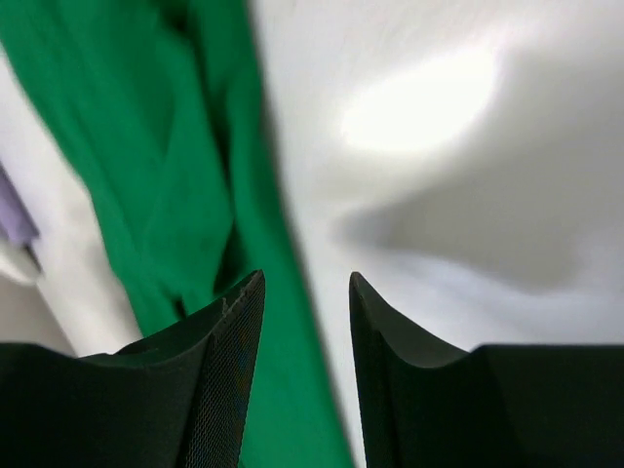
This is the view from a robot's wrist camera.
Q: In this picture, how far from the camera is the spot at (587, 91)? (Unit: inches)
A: Around 3.8 inches
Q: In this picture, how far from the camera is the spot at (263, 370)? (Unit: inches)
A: Around 9.8 inches
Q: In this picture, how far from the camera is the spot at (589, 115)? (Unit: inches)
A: Around 3.9 inches
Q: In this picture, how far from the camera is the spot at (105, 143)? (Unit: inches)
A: Around 9.3 inches
